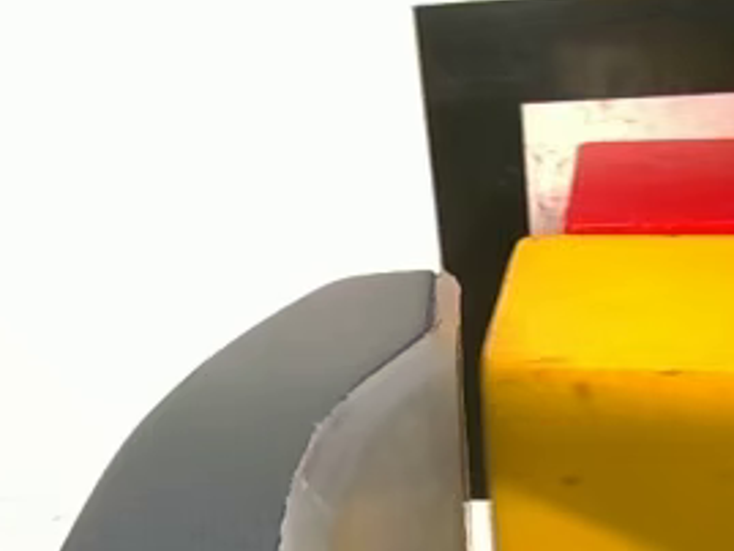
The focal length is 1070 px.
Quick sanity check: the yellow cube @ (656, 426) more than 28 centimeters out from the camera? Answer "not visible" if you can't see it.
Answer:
no
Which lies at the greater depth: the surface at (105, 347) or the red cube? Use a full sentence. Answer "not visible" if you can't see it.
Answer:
Comparing how far the surface at (105, 347) and the red cube are from the camera, the farther is the surface at (105, 347).
